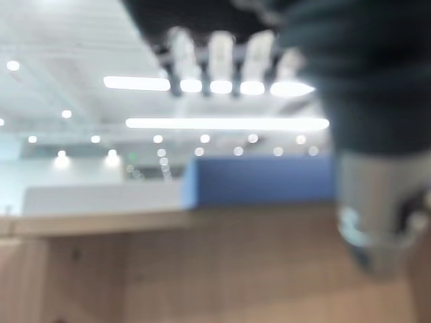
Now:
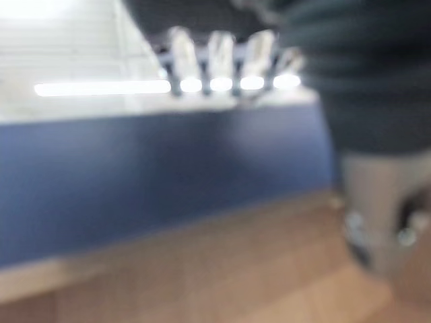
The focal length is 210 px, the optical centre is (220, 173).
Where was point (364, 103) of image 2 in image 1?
on the gripper
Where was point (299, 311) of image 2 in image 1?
[299, 312]
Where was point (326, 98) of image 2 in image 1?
on the gripper
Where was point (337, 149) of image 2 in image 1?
on the gripper
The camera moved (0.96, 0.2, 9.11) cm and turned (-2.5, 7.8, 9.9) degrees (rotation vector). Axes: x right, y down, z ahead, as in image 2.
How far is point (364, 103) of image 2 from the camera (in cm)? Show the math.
In image 1: it moves with the camera, so can't triangulate
Depth: about 6.0 cm
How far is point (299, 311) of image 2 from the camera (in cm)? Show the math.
In image 1: (299, 312)
Lens distortion: small
Corrected for the turn = (299, 312) rotated by (2.5, -7.8, -9.9) degrees = (286, 281)
Parallax in y = 281 - 311 = -30 px
Pixels from centre = 281 - 173 = 108 px
Depth = (focal length * move down - pixels from centre * move ahead) / parallax = (210 * 0.2 - 108 * 9.11) / (-30) = (42 - 983.88) / (-30) = -941.88 / (-30) = 31.4 cm
